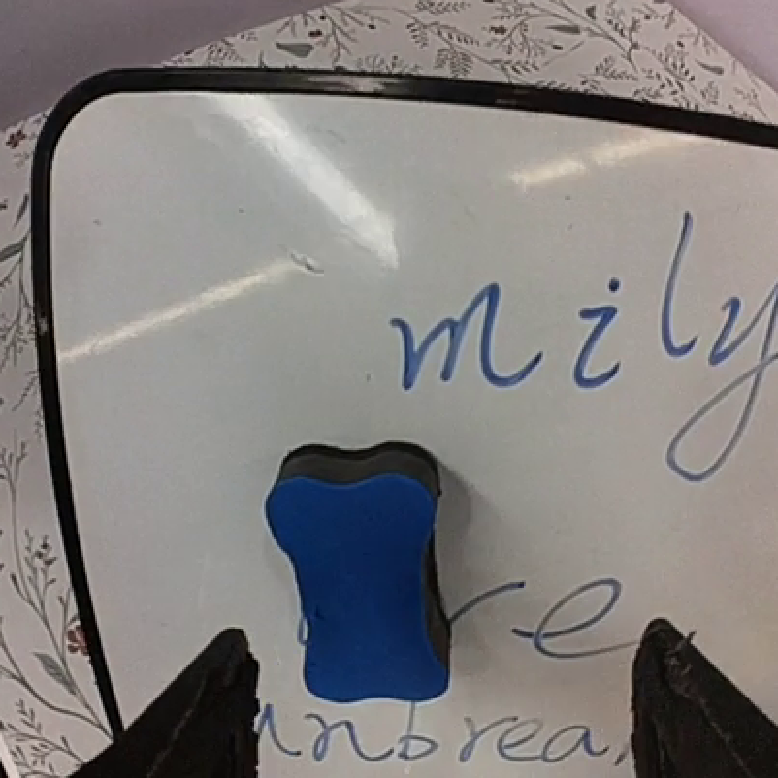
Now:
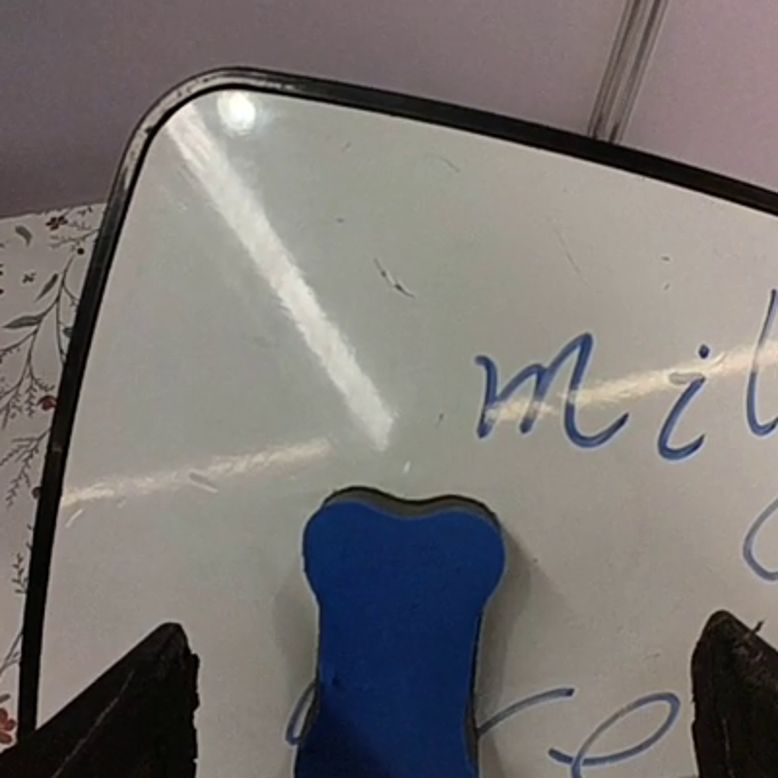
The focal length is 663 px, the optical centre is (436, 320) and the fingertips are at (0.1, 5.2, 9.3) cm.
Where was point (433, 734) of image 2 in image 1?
[402, 647]
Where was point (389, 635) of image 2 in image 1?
[351, 576]
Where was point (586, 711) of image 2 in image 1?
[538, 597]
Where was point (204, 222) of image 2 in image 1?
[119, 233]
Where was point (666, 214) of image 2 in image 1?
[565, 151]
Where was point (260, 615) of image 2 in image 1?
[254, 552]
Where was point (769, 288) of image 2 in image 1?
[681, 212]
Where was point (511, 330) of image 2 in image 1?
[420, 291]
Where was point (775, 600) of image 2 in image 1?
[700, 499]
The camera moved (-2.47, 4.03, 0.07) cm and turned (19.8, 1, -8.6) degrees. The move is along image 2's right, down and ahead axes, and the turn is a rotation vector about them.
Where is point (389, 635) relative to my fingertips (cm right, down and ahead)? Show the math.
Match in image 1: (351, 576)
Lens distortion: large, but it mostly cancels out here
Corrected for the turn = (351, 576) rotated by (-19.8, -1, 8.6) degrees = (252, 873)
Parallax in y = 873 - 635 = 238 px
Pixels from centre = 873 - 320 = 553 px
Depth = (focal length * move down - pixels from centre * move ahead) / parallax = (663 * 4.03 - 553 * 0.07) / 238 = (2671.89 - 38.71) / 238 = 2633.18 / 238 = 11.1 cm
Right of the camera ~ -0.8 cm
Down from the camera ~ 5.7 cm
Offset = (right, down, depth) - fingertips = (-0.8, 5.7, 11.1) - (0.1, 5.2, 9.3) = (-0.9, 0.5, 1.8) cm
If I closed now, would that point be between the fingertips? maybe
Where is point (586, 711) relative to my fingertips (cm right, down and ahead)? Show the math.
Match in image 1: (538, 597)
Lens distortion: too large to triangulate
Depth by eye ~ 12.9 cm
Right of the camera ~ 3.4 cm
Down from the camera ~ 8.8 cm
Offset = (right, down, depth) - fingertips = (3.4, 8.8, 12.9) - (0.1, 5.2, 9.3) = (3.3, 3.6, 3.6) cm
If I closed now, would that point be between the fingertips? no
